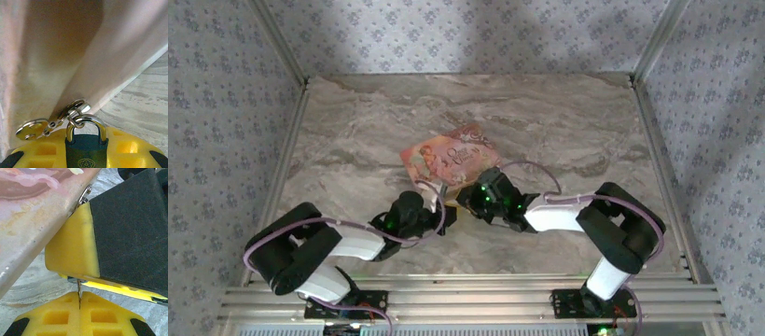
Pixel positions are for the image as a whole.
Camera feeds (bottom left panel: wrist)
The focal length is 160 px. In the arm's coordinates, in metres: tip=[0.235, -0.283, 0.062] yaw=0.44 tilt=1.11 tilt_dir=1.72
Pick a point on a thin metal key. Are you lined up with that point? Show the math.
Thin metal key: at (79, 293)
Spot straight below the gripper: (79, 302)
Error right in the image ≈ -0.004 m
Error up in the image ≈ 0.003 m
Image right, in the arm's axes = (cos(yaw), sin(yaw)) = (cos(0.44), sin(0.44)) = (0.905, 0.426)
Image up, in the arm's axes = (-sin(yaw), cos(yaw)) = (-0.426, 0.905)
Move = error right × image right + error up × image up = -0.004 × (0.905, 0.426) + 0.003 × (-0.426, 0.905) = (-0.005, 0.001) m
Goal = tip + move = (0.235, -0.283) + (-0.005, 0.001) = (0.230, -0.282) m
Length of the move = √((-0.005)² + 0.001²) = 0.005 m
Lined up (within 0.02 m)? 0.005 < 0.02, so yes
